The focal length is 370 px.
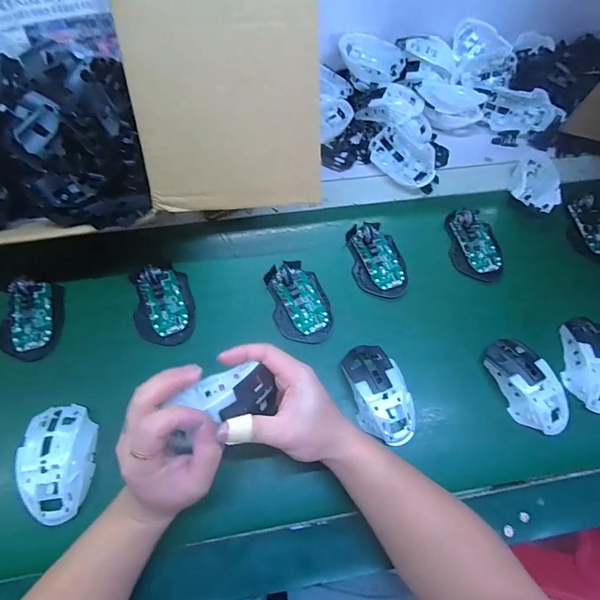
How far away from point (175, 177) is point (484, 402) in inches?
17.44

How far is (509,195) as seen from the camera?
0.574m

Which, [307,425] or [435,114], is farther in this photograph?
[435,114]

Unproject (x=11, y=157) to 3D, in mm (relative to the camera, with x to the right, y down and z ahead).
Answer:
(-324, -160, 419)

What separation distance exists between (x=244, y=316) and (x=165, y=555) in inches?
10.77

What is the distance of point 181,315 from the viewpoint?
0.477 meters

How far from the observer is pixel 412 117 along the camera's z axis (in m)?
0.591

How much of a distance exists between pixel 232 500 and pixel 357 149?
20.98 inches

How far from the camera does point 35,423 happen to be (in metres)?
0.402

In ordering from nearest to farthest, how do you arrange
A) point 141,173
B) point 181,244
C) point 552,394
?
point 141,173
point 552,394
point 181,244

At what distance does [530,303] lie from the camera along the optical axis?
20.18 inches

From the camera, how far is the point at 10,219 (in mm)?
405

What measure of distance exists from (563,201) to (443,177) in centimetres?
17.4

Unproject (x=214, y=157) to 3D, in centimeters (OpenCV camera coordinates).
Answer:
(-8.7, -14.4, 38.0)

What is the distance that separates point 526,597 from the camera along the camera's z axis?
1.008 ft

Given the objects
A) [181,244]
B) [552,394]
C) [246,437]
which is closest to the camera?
[246,437]

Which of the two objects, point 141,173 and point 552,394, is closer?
point 141,173

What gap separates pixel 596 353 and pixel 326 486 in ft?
1.177

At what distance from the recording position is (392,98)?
1.917ft

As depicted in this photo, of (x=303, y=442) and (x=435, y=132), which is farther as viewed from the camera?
(x=435, y=132)

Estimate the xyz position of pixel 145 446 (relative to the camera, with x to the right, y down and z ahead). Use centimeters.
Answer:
(-12.0, 11.4, 29.1)

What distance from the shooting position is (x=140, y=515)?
1.079 feet

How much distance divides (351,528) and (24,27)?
2.008 feet
